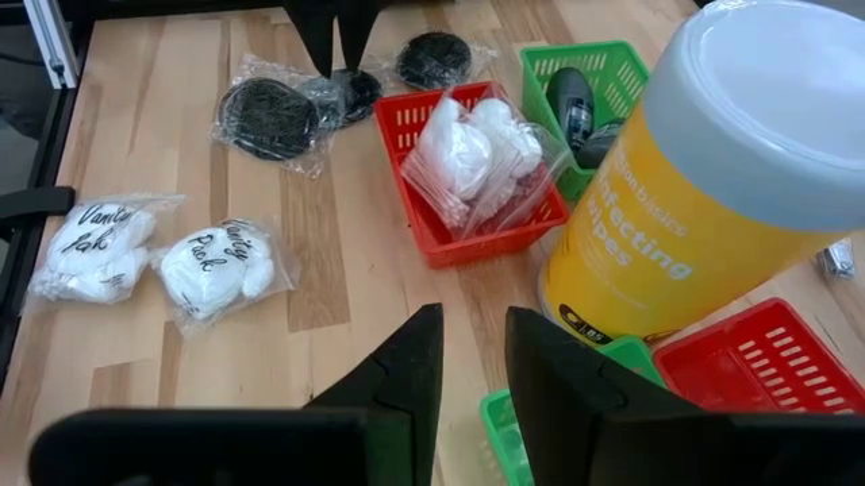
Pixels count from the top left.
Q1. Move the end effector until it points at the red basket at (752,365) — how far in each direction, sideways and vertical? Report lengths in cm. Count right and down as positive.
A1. [22.3, 14.0]

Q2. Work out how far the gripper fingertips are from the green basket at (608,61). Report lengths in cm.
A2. 41.3

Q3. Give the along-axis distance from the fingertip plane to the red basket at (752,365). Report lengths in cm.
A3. 17.2

